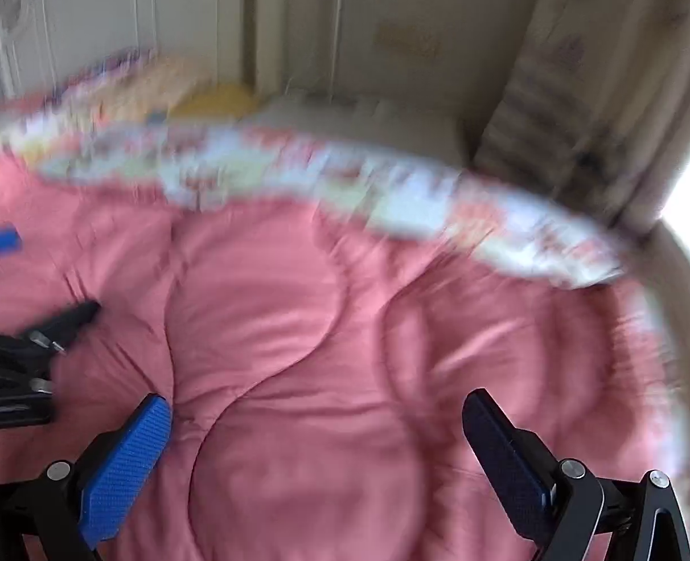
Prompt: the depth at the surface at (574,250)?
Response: Estimated at 29.2 centimetres.

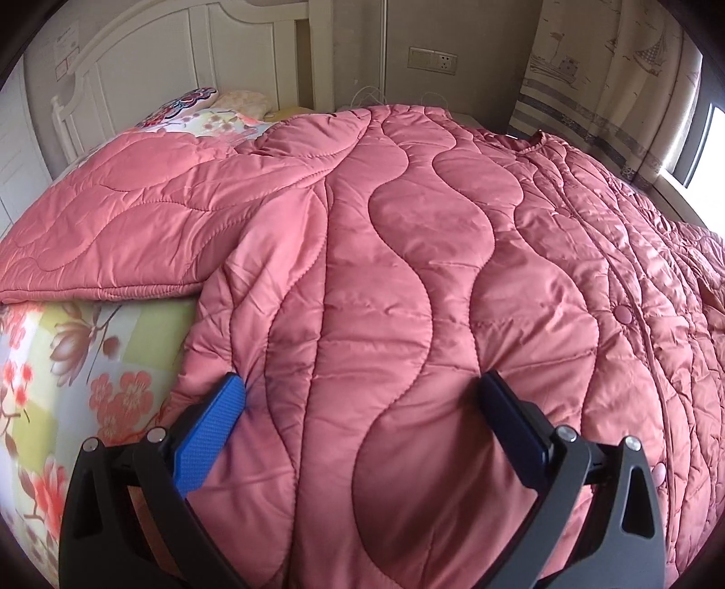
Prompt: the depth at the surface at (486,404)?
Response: Estimated at 8.6 centimetres.

